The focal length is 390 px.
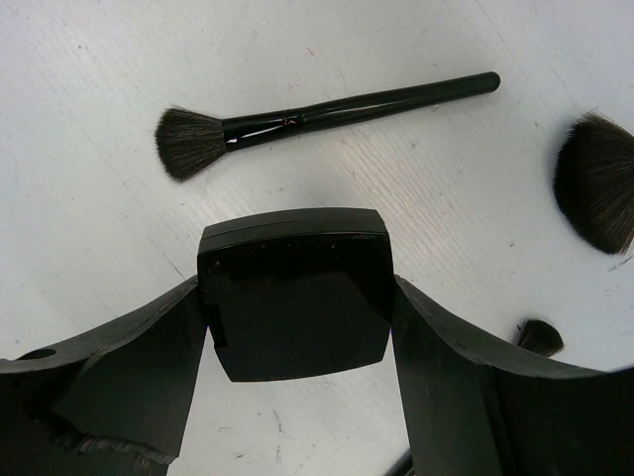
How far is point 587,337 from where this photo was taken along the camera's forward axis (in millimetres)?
233

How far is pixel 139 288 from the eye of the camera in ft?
0.787

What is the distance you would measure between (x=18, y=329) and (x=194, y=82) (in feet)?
0.636

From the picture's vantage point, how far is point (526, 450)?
2.33 inches

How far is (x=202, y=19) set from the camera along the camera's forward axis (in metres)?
0.214

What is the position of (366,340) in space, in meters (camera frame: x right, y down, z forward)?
(0.018, 0.037, 0.147)

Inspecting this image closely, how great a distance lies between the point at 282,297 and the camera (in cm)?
13.4

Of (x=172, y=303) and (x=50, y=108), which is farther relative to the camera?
(x=50, y=108)

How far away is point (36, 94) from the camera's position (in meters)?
0.224

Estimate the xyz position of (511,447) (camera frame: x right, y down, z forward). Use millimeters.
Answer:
(32, 33, 62)

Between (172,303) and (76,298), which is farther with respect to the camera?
(76,298)

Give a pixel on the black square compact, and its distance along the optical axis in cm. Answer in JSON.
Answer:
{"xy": [292, 298], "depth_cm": 13.5}

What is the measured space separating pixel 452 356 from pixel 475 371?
0.039ft

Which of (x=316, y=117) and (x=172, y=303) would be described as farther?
(x=316, y=117)

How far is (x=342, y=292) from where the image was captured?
135mm

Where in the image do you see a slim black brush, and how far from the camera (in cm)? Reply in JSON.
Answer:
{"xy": [317, 113], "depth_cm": 21.0}

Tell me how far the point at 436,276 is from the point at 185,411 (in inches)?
6.30

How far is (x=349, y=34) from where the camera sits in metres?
0.212

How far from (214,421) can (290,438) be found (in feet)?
0.167
